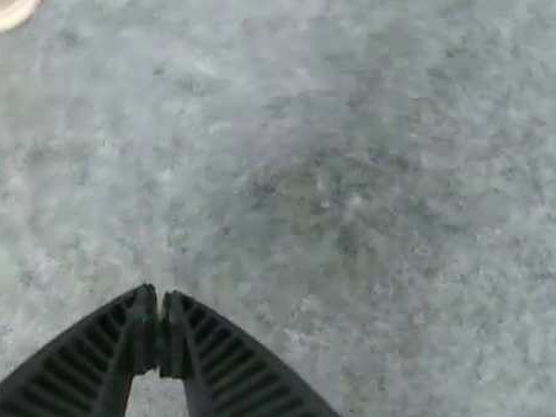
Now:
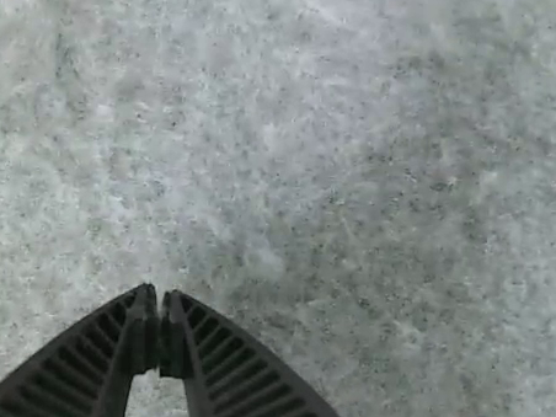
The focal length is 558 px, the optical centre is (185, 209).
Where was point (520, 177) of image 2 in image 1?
[377, 195]
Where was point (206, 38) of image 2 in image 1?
[101, 98]
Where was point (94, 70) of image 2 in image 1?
[5, 139]
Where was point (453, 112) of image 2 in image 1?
[318, 144]
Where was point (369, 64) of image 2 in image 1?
[245, 109]
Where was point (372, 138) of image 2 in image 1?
[252, 174]
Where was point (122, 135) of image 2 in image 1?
[38, 195]
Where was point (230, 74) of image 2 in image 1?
[126, 129]
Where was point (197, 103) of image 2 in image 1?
[100, 159]
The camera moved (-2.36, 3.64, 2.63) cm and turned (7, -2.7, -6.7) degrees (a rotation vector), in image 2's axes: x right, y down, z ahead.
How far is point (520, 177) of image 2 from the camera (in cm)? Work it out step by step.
Same point in image 1: (377, 195)
Lens distortion: small
Without the rotation = (377, 195) rotated by (-7, 2.7, 6.7) degrees = (405, 288)
Disparity in x = 405 - 520 = -115 px
Pixels from centre = 405 - 185 = 220 px
Depth = (focal length · move right - pixels from centre · move ahead) / disparity = (558 · (-2.36) - 220 · 2.63) / (-115) = (-1316.88 - 578.6) / (-115) = -1895.48 / (-115) = 16.5 cm
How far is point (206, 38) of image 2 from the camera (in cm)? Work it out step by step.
Same point in image 1: (101, 98)
Lens distortion: small
Without the rotation = (101, 98) rotated by (-7, 2.7, 6.7) degrees = (138, 161)
Disparity in y = 161 - 38 = 123 px
Pixels from centre = 161 - 209 = -48 px
Depth = (focal length · move down - pixels from centre · move ahead) / disparity = (558 · 3.64 - (-48) · 2.63) / 123 = (2031.12 - (-126.24)) / 123 = 2157.36 / 123 = 17.5 cm
